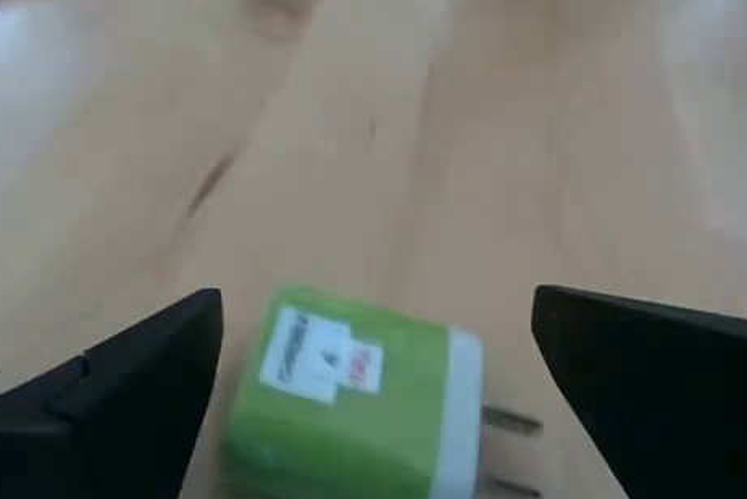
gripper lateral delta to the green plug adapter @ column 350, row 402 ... 0.8 centimetres to the left.
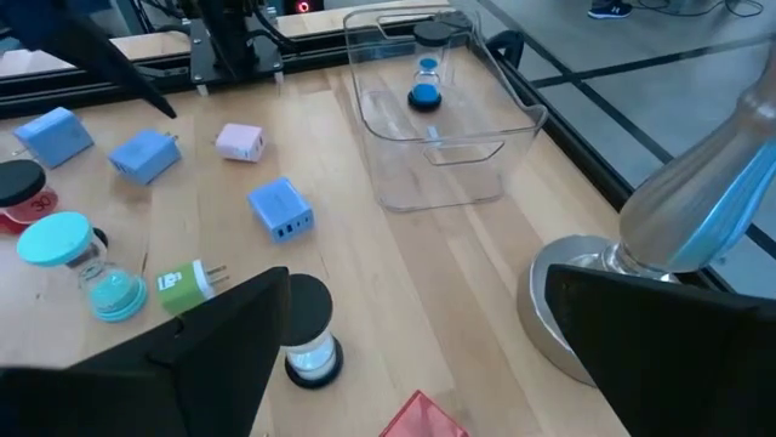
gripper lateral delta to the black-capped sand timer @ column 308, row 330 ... 5.7 centimetres to the left.
